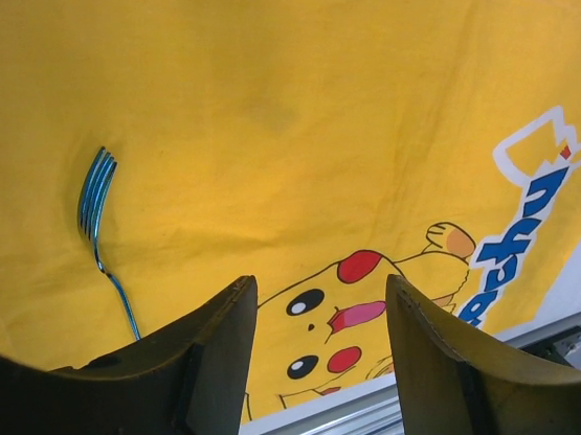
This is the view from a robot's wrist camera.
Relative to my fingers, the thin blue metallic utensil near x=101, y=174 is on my left.
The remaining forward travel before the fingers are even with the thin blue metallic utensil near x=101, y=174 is 5 cm.
